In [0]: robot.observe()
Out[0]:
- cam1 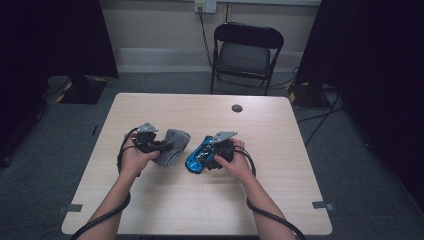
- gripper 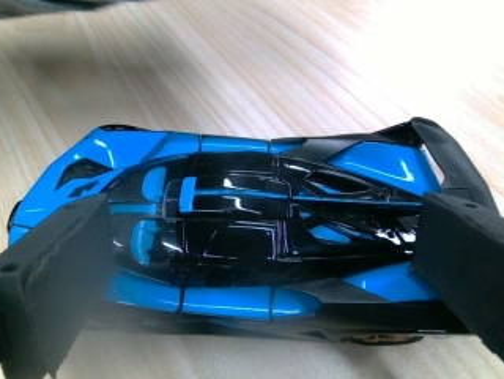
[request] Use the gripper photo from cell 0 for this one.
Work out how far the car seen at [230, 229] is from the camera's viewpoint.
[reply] ~3.7 in
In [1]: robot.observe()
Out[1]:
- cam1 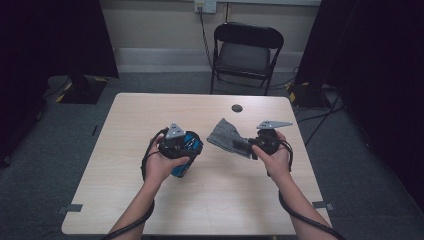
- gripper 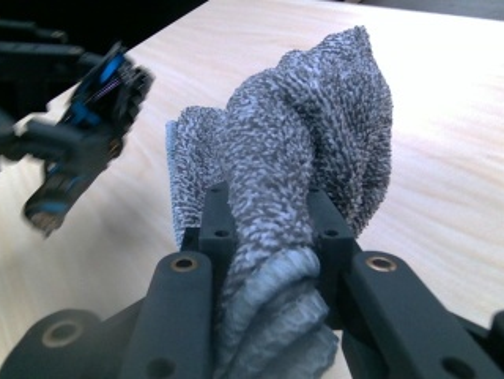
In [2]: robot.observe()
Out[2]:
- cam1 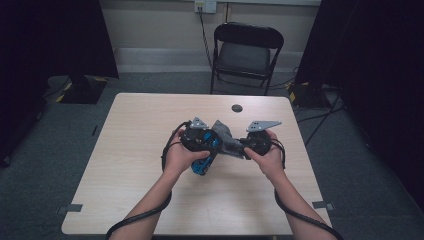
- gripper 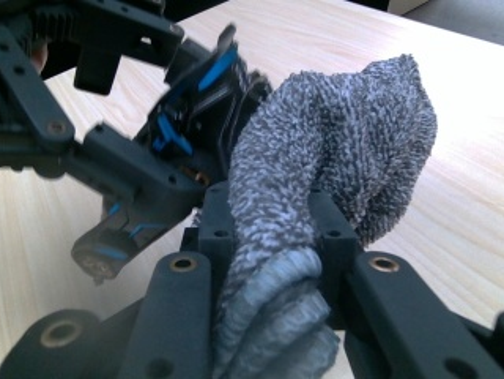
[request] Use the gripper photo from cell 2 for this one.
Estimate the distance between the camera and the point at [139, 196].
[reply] ~4.2 in
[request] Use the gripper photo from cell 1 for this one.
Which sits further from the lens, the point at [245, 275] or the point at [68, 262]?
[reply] the point at [68, 262]
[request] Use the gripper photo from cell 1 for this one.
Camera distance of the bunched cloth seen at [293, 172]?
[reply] ~3.4 in
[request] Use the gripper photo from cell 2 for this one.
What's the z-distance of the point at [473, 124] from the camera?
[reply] ~11.6 in
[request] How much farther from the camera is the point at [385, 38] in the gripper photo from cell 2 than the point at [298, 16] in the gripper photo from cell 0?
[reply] 7.7 in
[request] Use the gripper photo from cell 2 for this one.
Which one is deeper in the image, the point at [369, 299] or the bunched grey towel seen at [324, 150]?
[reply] the bunched grey towel seen at [324, 150]
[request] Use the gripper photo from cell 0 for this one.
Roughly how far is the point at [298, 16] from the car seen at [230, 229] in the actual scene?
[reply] ~6.5 in
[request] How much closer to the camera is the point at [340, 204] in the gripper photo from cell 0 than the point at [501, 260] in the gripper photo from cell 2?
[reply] 4.7 in
